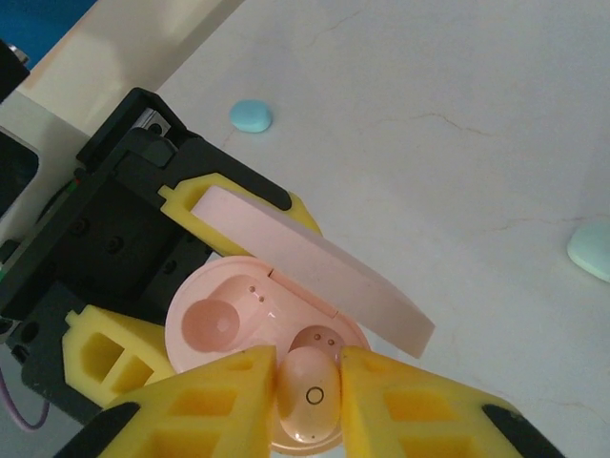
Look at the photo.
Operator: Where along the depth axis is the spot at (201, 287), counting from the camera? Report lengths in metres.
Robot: 0.101
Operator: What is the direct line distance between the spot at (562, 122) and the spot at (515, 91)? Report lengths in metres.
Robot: 0.062
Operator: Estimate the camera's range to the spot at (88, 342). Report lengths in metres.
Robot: 0.101
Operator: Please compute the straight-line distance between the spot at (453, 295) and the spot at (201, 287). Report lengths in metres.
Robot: 0.328
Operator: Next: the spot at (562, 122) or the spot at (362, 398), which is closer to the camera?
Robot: spot at (362, 398)
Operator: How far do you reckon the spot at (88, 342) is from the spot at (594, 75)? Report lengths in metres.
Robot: 0.507
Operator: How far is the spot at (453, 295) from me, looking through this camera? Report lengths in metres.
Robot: 0.371
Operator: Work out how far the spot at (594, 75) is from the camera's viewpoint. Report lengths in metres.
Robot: 0.392
